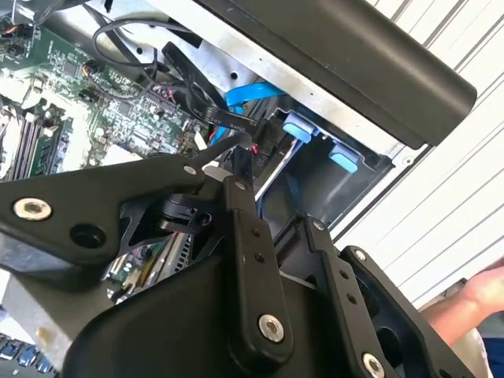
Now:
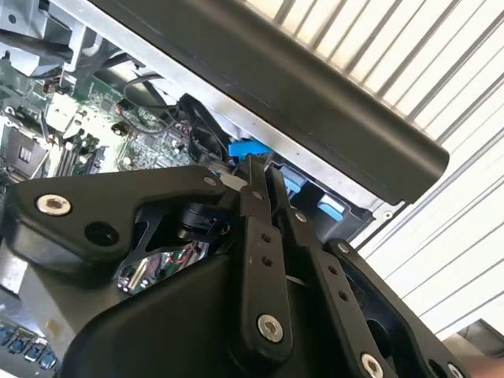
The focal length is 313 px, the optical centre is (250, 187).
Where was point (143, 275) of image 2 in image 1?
[126, 257]
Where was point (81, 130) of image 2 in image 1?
[42, 99]
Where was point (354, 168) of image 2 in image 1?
[375, 108]
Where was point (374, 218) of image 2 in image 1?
[393, 166]
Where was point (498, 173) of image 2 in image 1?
[488, 127]
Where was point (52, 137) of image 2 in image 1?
[8, 109]
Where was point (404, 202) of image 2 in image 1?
[427, 145]
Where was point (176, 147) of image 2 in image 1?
[155, 114]
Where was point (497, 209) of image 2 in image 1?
[486, 165]
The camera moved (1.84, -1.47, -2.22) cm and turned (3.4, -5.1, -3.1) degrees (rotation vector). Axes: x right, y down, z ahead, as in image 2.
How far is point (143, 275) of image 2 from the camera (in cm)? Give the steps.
In image 1: (126, 257)
Lens distortion: small
Without the rotation = (126, 257) rotated by (-3.4, 5.1, 3.1) degrees = (152, 268)
Shift in x = 152 - 143 = 9 px, too small to triangulate
Depth: about 43.3 cm
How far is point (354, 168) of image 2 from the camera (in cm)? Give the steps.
In image 1: (375, 108)
Lens distortion: small
Without the rotation = (375, 108) rotated by (-3.4, 5.1, 3.1) degrees = (410, 132)
Shift in x = 410 - 354 = 56 px
Pixels from centre = 410 - 250 = 160 px
Depth = (focal length * move right - pixels from centre * move ahead) / shift = (313 * 1.84 - 160 * (-2.22)) / 56 = (575.92 - (-355.2)) / 56 = 931.12 / 56 = 16.6 cm
